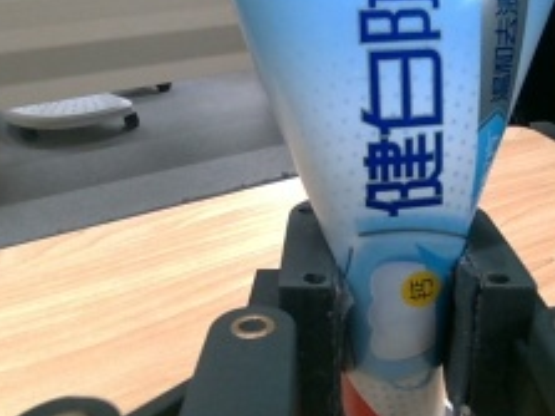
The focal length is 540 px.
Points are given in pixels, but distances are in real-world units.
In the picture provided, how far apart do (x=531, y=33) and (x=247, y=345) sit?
58mm

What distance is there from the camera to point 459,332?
0.272 ft

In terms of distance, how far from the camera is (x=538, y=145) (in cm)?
49.3

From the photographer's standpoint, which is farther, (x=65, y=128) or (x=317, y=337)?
(x=65, y=128)

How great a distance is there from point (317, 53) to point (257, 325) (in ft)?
0.125

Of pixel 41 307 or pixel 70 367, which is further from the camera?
pixel 41 307

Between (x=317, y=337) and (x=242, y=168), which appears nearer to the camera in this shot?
(x=317, y=337)

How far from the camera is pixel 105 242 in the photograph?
1.337 feet

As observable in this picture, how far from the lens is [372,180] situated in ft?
0.258

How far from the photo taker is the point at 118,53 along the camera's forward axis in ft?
4.647

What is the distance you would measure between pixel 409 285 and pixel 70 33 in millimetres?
1439

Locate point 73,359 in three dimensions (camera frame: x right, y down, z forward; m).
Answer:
(-0.114, 0.086, 0.316)

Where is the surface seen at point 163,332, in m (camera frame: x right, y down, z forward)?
(-0.067, 0.074, 0.329)

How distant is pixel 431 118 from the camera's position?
7.5 centimetres

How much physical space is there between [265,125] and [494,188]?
1595 millimetres

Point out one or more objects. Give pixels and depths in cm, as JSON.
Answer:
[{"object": "blue-and-white toothpaste tube", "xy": [394, 100], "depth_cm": 7.4}]

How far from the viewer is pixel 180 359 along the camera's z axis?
310 mm

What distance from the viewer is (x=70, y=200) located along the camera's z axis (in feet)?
5.399
